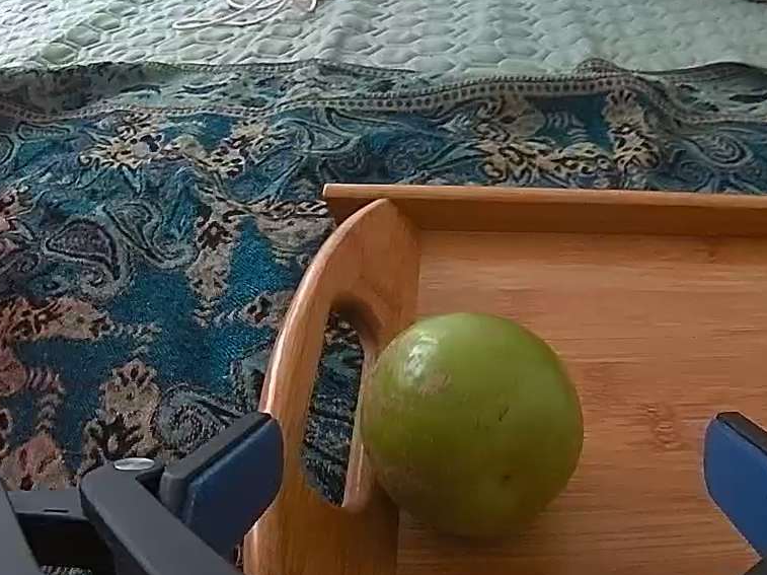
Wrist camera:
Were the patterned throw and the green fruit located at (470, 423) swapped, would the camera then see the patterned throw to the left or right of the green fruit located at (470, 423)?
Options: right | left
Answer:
right
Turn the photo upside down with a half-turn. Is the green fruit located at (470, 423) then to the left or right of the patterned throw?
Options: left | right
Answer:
left
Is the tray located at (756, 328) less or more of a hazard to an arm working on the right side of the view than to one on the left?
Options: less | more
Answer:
more
